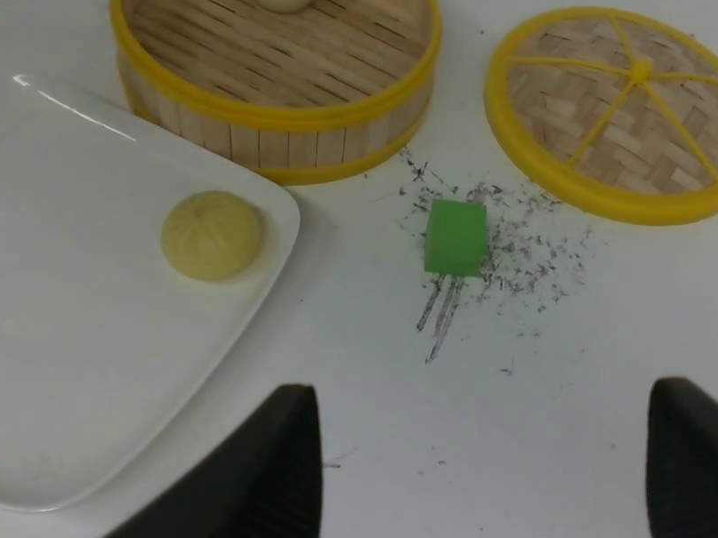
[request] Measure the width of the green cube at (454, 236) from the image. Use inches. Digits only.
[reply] 1.5
